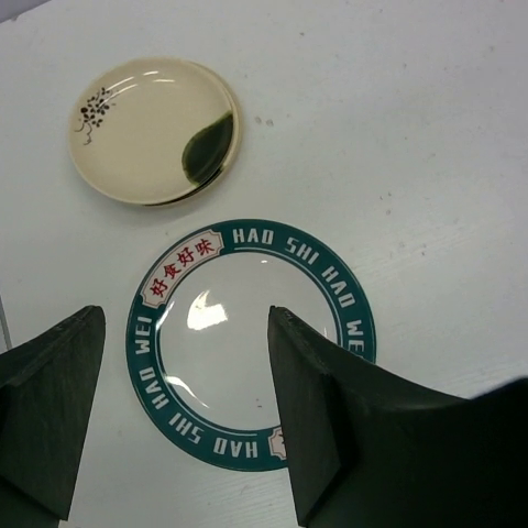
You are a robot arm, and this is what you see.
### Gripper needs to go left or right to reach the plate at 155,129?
Left, no doubt.

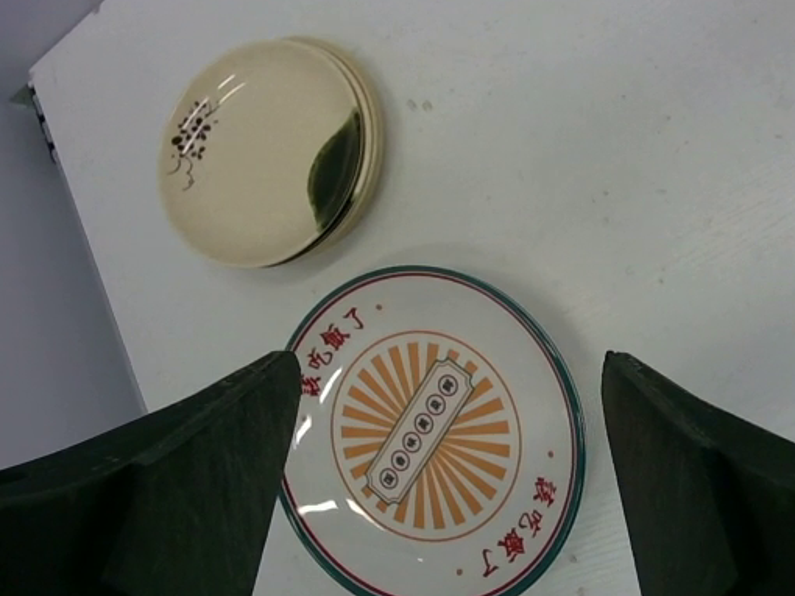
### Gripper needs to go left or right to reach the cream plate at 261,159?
Left, no doubt.

